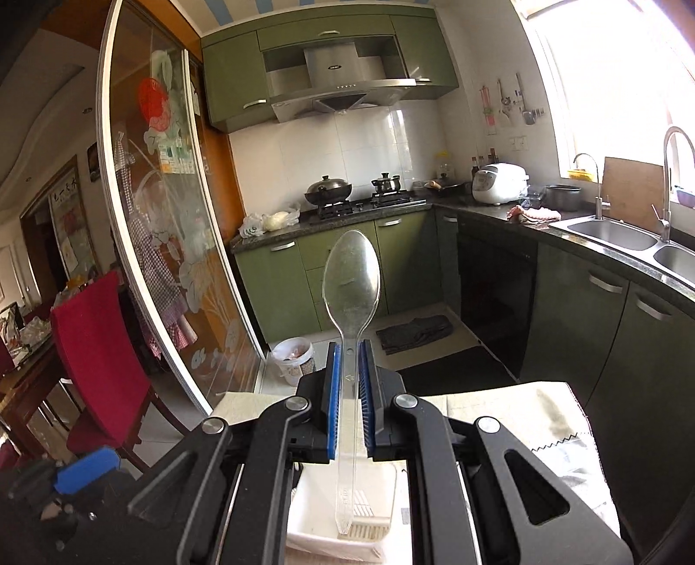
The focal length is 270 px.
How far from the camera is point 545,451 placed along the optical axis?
0.212 metres

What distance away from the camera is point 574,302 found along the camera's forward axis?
0.619m

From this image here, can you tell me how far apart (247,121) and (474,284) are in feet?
5.951

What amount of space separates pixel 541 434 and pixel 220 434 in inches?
14.59

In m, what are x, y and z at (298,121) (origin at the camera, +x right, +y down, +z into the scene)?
(-0.360, -1.268, 1.751)

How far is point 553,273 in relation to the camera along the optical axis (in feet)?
2.303

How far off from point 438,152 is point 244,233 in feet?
5.497

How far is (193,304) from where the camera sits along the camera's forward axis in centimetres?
100.3

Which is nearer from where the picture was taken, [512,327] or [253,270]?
[512,327]

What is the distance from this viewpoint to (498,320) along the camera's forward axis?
1131 millimetres

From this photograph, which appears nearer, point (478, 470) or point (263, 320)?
point (478, 470)

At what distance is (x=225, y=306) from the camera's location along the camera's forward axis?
1.327 metres

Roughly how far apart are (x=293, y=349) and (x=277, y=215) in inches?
34.22

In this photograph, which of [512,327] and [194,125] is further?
[194,125]

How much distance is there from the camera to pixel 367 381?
0.311 ft

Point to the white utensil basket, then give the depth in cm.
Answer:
(304, 513), 22.1 cm

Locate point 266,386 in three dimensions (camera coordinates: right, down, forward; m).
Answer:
(-0.476, 0.605, 1.504)

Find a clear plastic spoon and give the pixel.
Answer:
(352, 278)

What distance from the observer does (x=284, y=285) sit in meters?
1.646

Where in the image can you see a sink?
[617,235]
